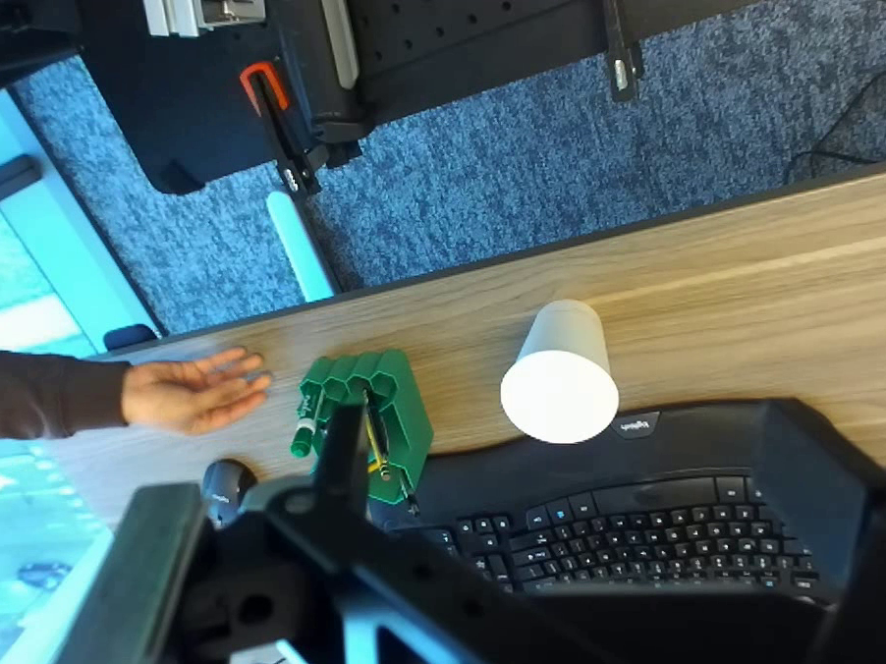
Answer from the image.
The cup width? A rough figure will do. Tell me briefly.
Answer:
The breadth of the cup is about 8 centimeters.
